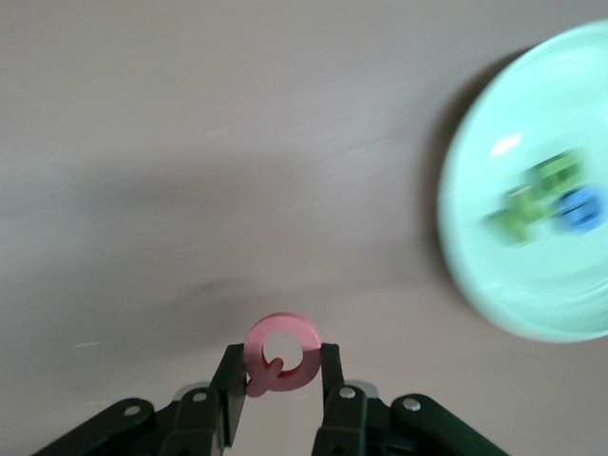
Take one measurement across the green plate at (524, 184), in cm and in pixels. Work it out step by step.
Real size ≈ 18.0 cm
Edge pixels: (522, 55), (522, 335)
Size in pixels = 335 - 55 = 280 px
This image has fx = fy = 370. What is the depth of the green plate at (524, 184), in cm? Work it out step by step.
Depth = focal length * real size / size in pixels = 370 * 18.0 / 280 = 23.8 cm
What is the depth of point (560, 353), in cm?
27.5
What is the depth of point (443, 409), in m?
0.106
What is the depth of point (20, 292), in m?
0.232
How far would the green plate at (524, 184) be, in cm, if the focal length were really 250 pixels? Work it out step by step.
Depth = focal length * real size / size in pixels = 250 * 18.0 / 280 = 16.1 cm
